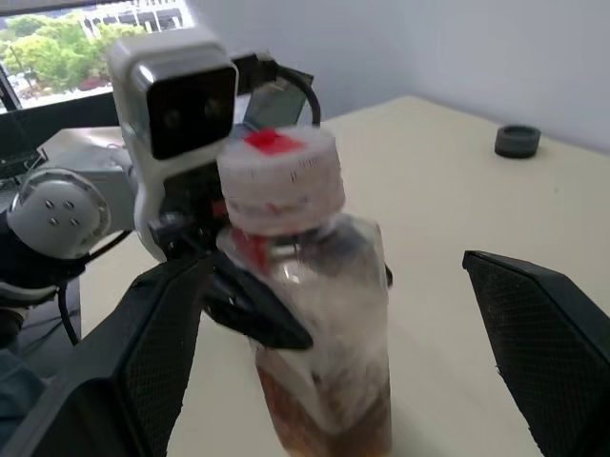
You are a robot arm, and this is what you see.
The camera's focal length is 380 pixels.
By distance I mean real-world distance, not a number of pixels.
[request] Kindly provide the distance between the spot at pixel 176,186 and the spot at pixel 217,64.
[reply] Approx. 5.6 cm
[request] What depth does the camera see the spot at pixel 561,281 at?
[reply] Approx. 7.4 cm
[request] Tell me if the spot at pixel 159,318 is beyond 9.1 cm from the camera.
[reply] No
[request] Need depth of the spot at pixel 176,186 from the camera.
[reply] Approx. 16.8 cm
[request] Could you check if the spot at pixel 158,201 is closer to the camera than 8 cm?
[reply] No
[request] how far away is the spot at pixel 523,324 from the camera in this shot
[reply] Approx. 7.6 cm
